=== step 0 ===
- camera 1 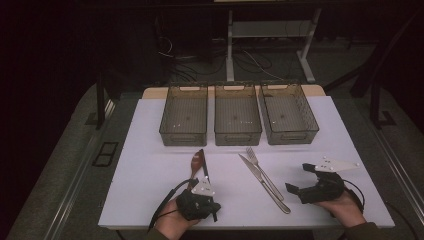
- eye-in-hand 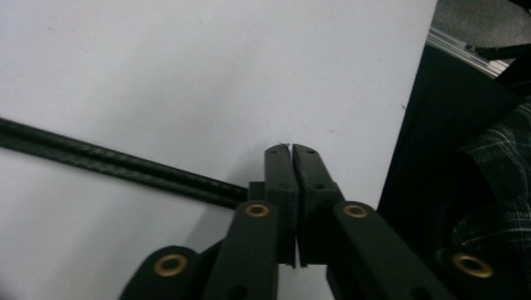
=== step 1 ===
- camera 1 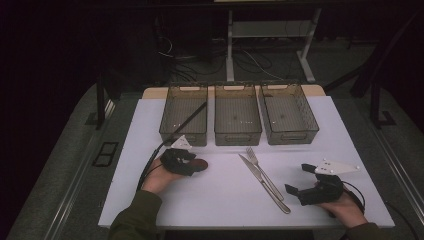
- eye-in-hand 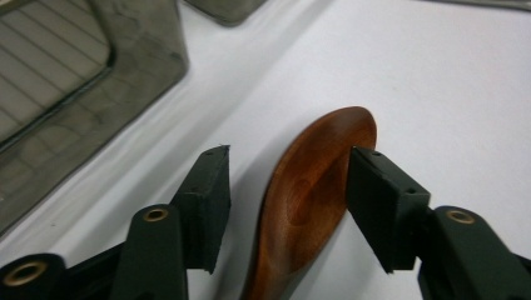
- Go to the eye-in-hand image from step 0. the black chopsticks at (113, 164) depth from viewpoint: 97 mm
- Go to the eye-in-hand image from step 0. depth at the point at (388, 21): 169 mm
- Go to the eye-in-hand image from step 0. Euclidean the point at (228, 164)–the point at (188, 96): 41 mm
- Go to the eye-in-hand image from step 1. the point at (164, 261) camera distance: 51 mm
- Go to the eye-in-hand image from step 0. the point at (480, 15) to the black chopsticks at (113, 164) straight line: 1633 mm
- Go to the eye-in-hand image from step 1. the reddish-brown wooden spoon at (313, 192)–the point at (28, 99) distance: 131 mm
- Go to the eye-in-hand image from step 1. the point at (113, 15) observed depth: 85 mm
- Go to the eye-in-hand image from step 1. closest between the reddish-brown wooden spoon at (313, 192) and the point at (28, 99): the reddish-brown wooden spoon at (313, 192)
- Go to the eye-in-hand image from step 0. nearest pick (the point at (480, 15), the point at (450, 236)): the point at (450, 236)
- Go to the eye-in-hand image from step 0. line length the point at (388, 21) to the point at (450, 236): 170 mm
